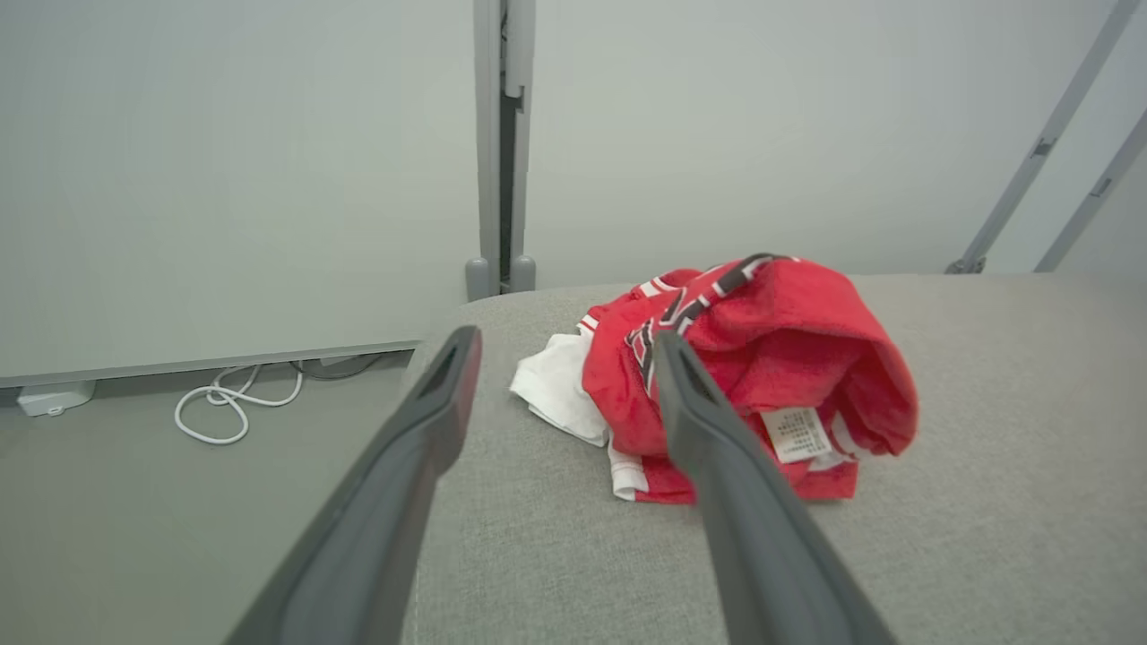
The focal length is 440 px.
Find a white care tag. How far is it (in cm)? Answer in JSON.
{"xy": [794, 426], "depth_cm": 20.9}
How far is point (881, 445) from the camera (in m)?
0.205
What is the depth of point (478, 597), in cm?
21.5
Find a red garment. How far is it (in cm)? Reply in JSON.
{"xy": [774, 321], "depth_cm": 17.2}
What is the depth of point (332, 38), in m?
0.496
